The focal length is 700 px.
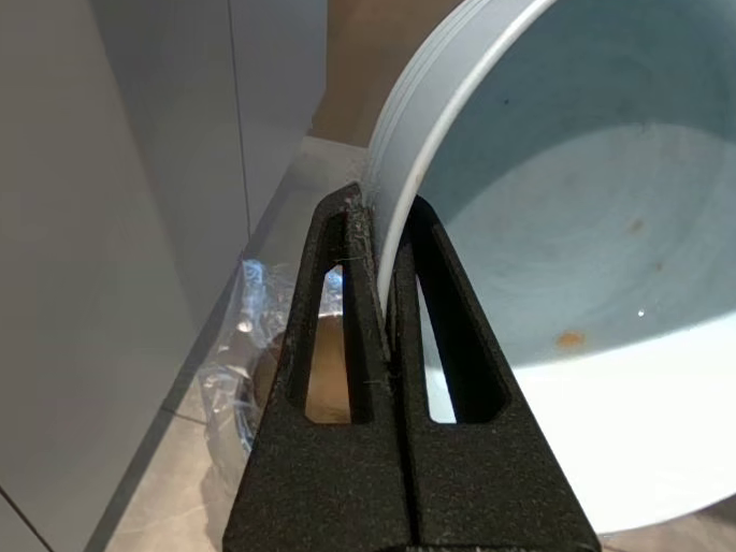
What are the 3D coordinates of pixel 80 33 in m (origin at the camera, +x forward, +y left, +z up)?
(0.469, 0.202, 0.170)

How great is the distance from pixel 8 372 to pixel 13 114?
0.611 feet

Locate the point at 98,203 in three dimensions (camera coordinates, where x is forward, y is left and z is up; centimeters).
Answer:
(54.8, 21.8, 5.8)

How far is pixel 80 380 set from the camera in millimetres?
594

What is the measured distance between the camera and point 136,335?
0.69m

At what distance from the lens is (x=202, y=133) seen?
71.3cm

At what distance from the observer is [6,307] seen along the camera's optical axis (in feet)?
1.52

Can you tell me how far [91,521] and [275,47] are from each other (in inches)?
23.07

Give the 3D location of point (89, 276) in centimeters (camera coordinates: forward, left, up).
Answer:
(56.6, 23.1, -0.1)

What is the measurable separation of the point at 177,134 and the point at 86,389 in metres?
0.25

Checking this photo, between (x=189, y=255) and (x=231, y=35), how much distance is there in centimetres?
24.1

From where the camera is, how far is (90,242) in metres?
0.55

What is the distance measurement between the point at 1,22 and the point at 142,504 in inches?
24.16

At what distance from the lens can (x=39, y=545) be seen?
590 mm

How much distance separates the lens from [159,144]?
2.061 ft

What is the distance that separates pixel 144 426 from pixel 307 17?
0.58 m

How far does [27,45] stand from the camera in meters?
0.42

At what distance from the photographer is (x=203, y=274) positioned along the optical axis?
82.3cm
